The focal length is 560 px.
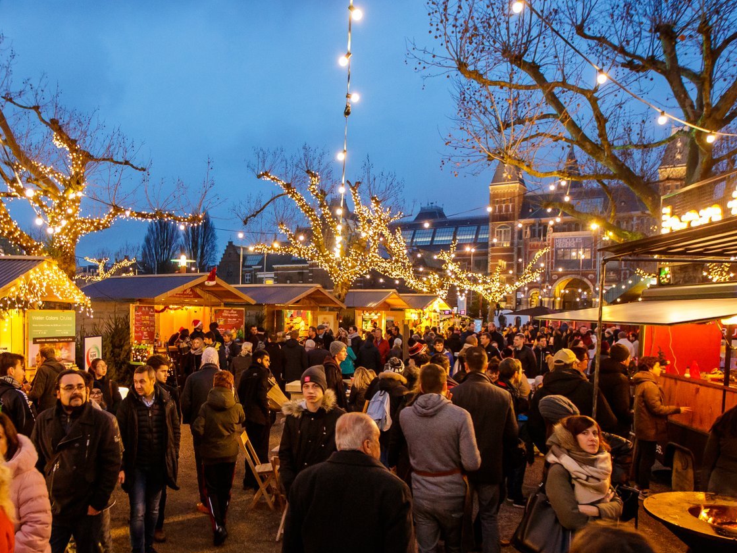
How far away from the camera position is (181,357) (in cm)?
1300

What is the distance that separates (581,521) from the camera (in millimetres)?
3729

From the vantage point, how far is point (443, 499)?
387cm

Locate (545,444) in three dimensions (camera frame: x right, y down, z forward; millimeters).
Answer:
(1787, 1746, 5888)

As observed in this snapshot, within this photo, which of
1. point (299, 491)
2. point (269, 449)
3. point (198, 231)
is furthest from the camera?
point (198, 231)

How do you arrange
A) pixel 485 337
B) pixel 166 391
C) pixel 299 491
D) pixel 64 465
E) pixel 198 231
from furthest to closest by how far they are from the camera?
pixel 198 231 → pixel 485 337 → pixel 166 391 → pixel 64 465 → pixel 299 491

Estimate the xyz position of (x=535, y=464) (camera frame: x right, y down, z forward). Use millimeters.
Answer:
(2535, 2926, 8811)

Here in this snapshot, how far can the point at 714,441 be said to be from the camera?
5.00 metres

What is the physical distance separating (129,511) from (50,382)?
2.28 meters

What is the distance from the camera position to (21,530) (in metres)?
2.64

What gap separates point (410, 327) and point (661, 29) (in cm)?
2135

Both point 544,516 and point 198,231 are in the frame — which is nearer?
point 544,516

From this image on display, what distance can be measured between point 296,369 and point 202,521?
14.2 ft

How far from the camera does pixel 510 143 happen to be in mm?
12120

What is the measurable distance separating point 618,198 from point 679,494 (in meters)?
44.7

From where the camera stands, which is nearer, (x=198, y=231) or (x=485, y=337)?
(x=485, y=337)

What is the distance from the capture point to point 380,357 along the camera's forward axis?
1294 centimetres

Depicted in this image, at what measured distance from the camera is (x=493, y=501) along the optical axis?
4.58 metres

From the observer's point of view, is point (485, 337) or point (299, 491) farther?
point (485, 337)

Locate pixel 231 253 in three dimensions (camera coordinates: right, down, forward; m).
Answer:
(-13.45, -2.15, 54.03)

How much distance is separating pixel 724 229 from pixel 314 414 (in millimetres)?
2896

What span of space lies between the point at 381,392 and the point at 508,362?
6.25 ft

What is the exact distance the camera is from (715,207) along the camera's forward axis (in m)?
8.78
